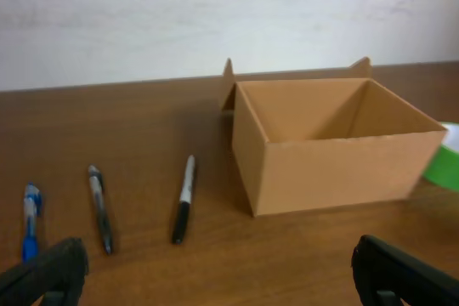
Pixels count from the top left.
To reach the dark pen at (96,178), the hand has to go left.
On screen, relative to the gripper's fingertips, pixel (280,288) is lower.
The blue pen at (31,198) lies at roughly 30.6 centimetres from the camera.
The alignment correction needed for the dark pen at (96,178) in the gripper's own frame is 15.6 centimetres left and 10.3 centimetres down.
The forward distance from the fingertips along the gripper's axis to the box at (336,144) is 16.1 centimetres.
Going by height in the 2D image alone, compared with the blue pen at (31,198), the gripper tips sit lower.
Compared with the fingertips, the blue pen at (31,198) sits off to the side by 21.5 centimetres left.
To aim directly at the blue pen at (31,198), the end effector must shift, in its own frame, down.
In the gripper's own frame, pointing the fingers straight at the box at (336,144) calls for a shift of 10.3 centimetres right and 3.2 centimetres down.
